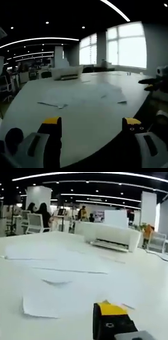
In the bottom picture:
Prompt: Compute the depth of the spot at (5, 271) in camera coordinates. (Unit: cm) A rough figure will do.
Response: 33 centimetres or so.

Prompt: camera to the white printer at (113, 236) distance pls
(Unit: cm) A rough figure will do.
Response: Roughly 91 centimetres from the viewpoint.

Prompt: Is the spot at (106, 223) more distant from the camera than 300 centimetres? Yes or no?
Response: No

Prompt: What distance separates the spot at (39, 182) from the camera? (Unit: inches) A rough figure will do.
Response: I'd estimate 186 inches.

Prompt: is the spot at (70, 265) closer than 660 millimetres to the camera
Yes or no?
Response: Yes

